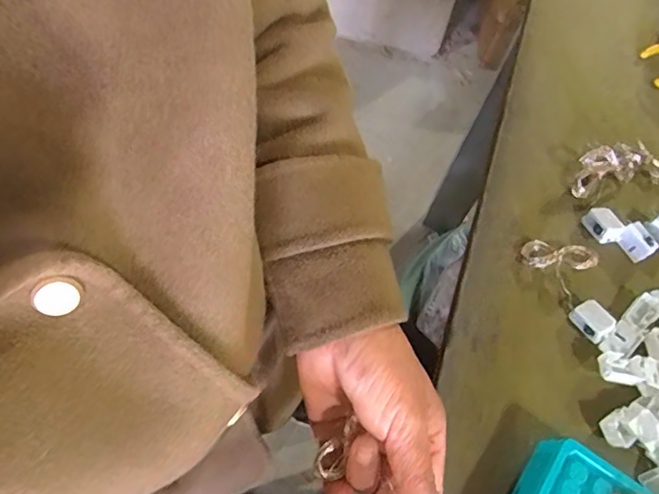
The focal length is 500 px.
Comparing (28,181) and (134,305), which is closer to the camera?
(28,181)

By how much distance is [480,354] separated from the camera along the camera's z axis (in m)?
0.344

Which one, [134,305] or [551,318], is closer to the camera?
[134,305]

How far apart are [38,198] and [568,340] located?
336 millimetres

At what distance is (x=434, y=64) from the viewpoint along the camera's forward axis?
1336 millimetres

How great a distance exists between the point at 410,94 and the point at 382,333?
1131 millimetres

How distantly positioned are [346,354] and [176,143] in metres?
0.135

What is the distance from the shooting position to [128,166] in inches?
7.27

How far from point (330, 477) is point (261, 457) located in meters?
0.117

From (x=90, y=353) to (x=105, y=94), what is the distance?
9.4cm

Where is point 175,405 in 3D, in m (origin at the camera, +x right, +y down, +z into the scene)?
(-0.062, 0.064, 0.200)

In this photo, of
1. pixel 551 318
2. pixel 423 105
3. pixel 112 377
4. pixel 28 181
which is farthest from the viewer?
pixel 423 105

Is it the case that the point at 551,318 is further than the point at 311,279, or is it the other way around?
the point at 551,318

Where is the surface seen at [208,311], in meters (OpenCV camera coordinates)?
(-0.049, 0.026, 0.201)

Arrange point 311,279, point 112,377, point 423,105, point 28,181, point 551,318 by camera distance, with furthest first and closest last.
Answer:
1. point 423,105
2. point 551,318
3. point 311,279
4. point 112,377
5. point 28,181

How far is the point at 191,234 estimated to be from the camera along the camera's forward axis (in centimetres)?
19.2

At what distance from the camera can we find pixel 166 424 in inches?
7.80

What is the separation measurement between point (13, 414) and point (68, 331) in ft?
0.104

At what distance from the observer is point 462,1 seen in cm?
136.5

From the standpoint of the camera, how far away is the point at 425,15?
1.226 metres

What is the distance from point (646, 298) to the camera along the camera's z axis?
0.358 meters

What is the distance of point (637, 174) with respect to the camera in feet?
1.310

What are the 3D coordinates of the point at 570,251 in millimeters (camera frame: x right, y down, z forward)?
(176, 3, 363)
